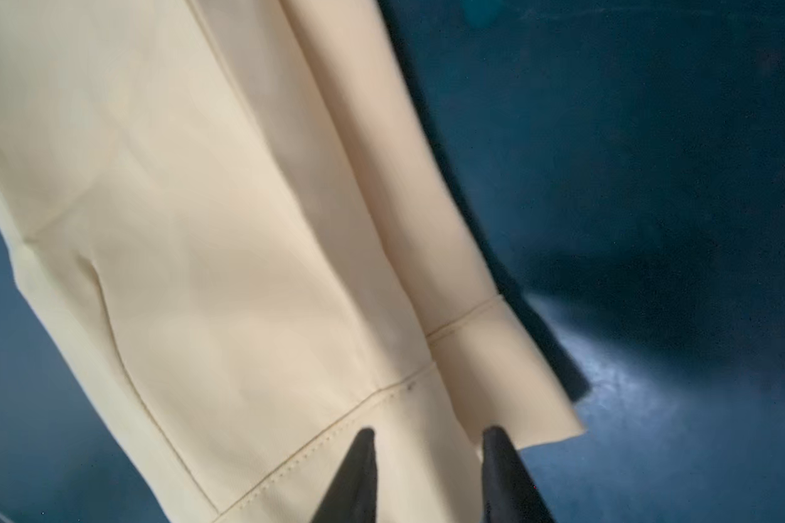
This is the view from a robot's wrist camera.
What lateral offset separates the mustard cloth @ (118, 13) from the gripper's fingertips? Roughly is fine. 4 inches to the left
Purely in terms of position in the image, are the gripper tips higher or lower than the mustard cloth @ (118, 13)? lower
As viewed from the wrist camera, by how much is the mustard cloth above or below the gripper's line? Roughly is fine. 3 inches up
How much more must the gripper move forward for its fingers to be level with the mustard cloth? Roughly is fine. ~4 inches
